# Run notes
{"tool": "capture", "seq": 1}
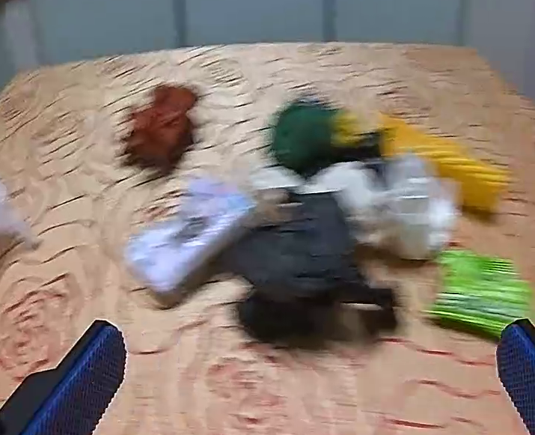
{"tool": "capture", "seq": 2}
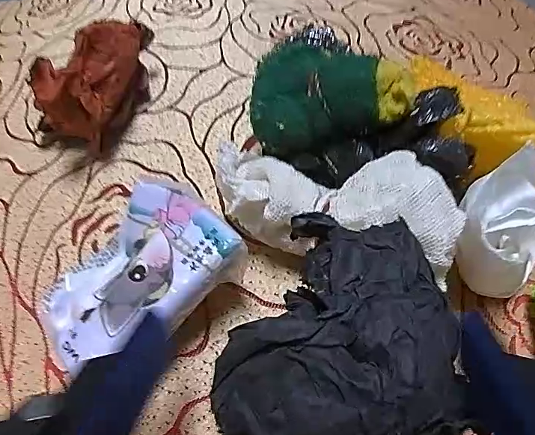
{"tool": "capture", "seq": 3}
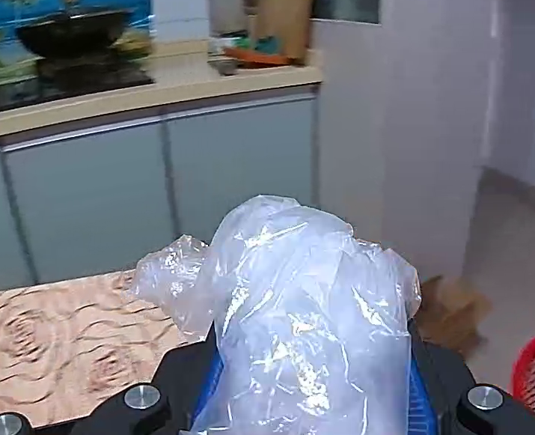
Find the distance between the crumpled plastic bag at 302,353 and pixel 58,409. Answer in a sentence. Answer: The crumpled plastic bag at 302,353 and pixel 58,409 are 32.9 centimeters apart.
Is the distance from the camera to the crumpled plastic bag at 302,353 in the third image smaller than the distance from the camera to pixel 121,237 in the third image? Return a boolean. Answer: True
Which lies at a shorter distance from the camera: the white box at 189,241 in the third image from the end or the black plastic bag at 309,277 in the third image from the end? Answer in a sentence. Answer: When the white box at 189,241 in the third image from the end and the black plastic bag at 309,277 in the third image from the end are compared by distance to the camera, the closer is the black plastic bag.
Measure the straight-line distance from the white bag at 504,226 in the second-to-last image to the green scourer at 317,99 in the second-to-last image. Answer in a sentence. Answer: The 3D distance between the white bag at 504,226 in the second-to-last image and the green scourer at 317,99 in the second-to-last image comes to 8.9 centimeters.
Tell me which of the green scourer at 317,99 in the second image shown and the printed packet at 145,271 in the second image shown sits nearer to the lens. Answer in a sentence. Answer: Weighing the green scourer at 317,99 in the second image shown against the printed packet at 145,271 in the second image shown for camera distance, the nearer is the printed packet.
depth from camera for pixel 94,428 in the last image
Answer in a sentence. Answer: Pixel 94,428 in the last image lies at roughly 6.9 centimeters from the camera.
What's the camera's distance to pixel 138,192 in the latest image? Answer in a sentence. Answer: The estimated depth of pixel 138,192 in the latest image from the camera is 101.5 centimeters.
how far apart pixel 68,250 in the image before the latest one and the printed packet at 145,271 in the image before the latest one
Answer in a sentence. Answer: In the real scene, pixel 68,250 in the image before the latest one and the printed packet at 145,271 in the image before the latest one are separated by 7.4 centimeters, point to point.
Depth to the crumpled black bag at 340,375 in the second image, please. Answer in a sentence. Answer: The crumpled black bag at 340,375 in the second image lies at roughly 9.4 centimeters from the camera.
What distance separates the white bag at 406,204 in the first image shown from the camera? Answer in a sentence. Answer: The camera sees the white bag at 406,204 in the first image shown at a depth of 24.7 centimeters.
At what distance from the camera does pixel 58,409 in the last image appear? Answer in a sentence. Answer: From the look of it, pixel 58,409 in the last image is 33.0 centimeters from the camera.
